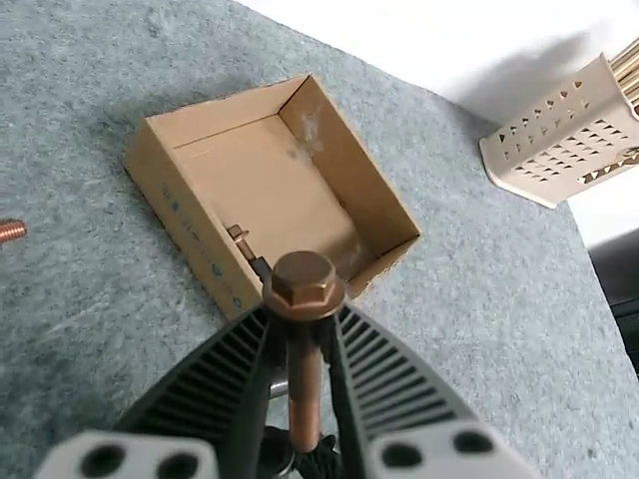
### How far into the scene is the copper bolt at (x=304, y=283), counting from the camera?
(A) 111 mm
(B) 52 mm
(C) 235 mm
(A)

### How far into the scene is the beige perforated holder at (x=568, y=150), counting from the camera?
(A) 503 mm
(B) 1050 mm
(A)

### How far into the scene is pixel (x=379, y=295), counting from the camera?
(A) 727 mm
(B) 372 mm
(B)

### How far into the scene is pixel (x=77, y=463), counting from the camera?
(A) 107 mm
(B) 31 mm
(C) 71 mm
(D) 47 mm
(C)

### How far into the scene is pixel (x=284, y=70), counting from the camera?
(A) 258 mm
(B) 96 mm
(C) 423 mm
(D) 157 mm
(C)

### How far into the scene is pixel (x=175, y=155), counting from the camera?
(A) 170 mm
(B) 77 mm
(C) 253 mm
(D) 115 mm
(C)

